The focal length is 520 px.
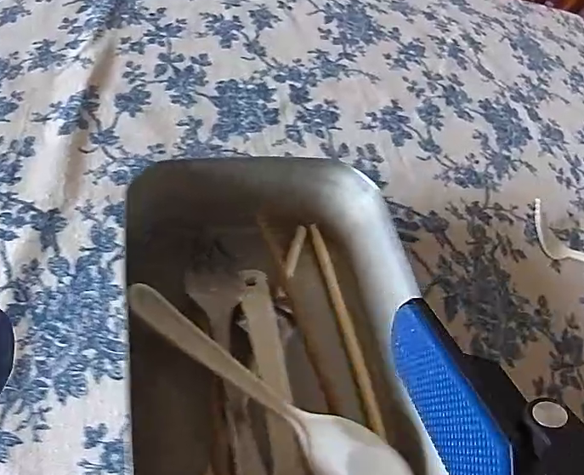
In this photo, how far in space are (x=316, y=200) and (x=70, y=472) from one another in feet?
0.589

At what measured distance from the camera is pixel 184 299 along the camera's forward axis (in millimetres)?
248

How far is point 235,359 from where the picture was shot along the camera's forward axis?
0.225 m

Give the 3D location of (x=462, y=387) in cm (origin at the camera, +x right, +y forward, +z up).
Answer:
(3.3, 9.3, -2.9)

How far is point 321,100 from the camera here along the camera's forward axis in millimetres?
384

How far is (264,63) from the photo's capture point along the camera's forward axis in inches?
15.79

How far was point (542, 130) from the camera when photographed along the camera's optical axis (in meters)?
0.432

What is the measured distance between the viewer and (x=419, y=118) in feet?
1.298

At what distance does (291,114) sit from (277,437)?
0.763ft

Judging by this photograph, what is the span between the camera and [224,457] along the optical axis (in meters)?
0.207

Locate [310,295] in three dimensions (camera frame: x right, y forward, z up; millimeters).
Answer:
(10, 272, -30)

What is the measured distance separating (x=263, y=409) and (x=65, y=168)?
7.28 inches

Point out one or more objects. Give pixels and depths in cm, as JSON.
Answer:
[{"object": "white spoon", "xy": [291, 409], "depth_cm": 20.4}, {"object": "metal tray", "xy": [380, 222], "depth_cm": 25.0}, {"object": "blue-flowered tablecloth", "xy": [36, 99], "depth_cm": 32.1}, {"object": "white plastic fork", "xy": [575, 256], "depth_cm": 33.2}]

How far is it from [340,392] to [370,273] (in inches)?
2.41

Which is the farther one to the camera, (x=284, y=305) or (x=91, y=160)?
(x=91, y=160)

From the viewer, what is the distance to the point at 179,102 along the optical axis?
1.142 ft

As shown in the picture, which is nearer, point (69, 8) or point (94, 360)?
point (94, 360)

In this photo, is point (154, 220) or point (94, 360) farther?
point (154, 220)
